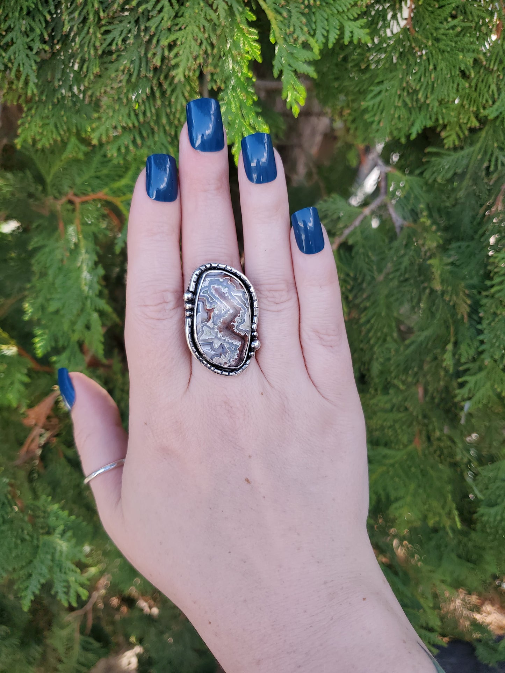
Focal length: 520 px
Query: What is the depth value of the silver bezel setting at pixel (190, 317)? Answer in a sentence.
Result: Its depth is about 170 millimeters.
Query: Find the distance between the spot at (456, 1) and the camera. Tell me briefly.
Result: 184 millimeters or so.
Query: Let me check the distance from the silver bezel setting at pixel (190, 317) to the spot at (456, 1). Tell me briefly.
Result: ~147 millimeters
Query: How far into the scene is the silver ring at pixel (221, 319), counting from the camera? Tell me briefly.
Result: About 169 millimeters.
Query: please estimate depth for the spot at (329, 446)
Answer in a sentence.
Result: It's roughly 183 millimeters from the lens.
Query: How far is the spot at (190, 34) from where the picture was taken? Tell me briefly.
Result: Looks like 164 millimeters.
